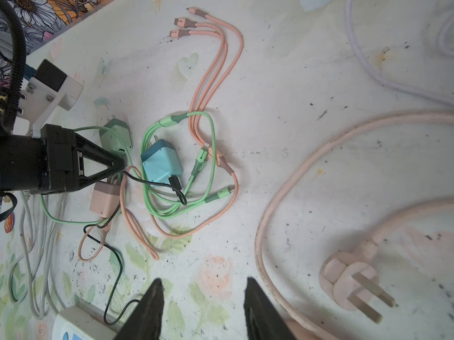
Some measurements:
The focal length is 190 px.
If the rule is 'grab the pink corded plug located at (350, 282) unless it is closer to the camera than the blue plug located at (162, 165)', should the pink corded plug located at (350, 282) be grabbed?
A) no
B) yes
A)
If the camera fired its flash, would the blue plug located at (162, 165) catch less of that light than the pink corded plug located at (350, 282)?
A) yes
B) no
A)
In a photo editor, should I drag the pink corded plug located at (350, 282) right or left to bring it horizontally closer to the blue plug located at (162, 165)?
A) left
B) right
A)
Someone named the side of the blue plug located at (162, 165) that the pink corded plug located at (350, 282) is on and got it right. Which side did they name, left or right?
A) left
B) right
B)
